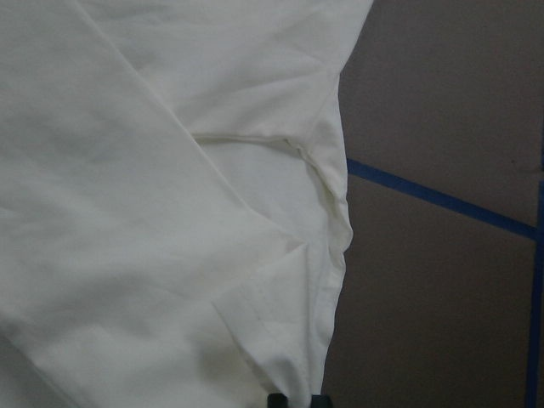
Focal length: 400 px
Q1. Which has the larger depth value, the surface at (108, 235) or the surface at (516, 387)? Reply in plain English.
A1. My answer is the surface at (516, 387).

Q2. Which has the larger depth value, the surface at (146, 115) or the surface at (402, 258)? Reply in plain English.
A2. My answer is the surface at (402, 258).

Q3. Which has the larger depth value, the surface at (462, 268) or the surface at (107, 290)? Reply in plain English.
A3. My answer is the surface at (462, 268).

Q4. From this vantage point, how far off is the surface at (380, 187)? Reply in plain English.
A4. About 26 cm from the camera.

